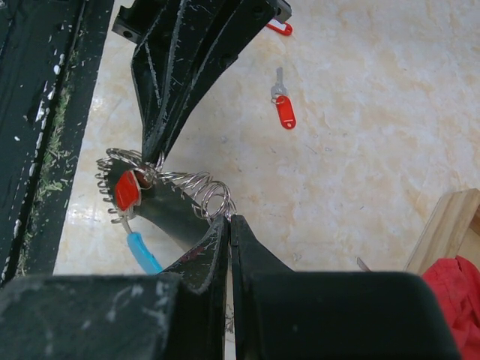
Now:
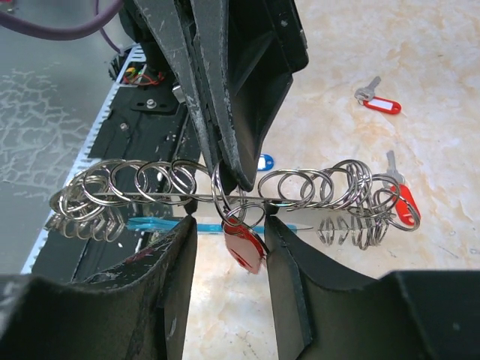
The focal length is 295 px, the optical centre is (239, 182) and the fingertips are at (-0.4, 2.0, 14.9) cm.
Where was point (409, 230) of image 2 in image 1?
[287, 132]
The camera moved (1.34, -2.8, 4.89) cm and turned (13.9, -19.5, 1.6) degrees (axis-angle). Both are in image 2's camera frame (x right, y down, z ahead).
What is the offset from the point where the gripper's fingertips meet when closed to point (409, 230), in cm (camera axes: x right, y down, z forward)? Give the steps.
In image 1: (287, 132)
Lens distortion: small
Corrected for the turn = (287, 132) rotated by (-13.9, 19.5, -1.6) degrees = (399, 200)
Disparity in y = 200 - 230 = -30 px
Pixels from centre = 200 - 182 = 18 px
Depth = (focal length * move down - pixels from centre * move ahead) / disparity = (295 * (-2.8) - 18 * 4.89) / (-30) = (-826 - 88.02) / (-30) = -914.02 / (-30) = 30.5 cm
Right of the camera = (x - centre x) * depth / focal length = (409 - 239) * 30.5 / 295 = 17.6 cm
Down from the camera = (y - centre y) * depth / focal length = (230 - 182) * 30.5 / 295 = 5.0 cm
From the fingertips = (right, down, depth) - fingertips = (17.6, 5.0, 30.5) - (-0.4, 2.0, 14.9) = (18.0, 3.0, 15.6) cm
Between the fingers? no
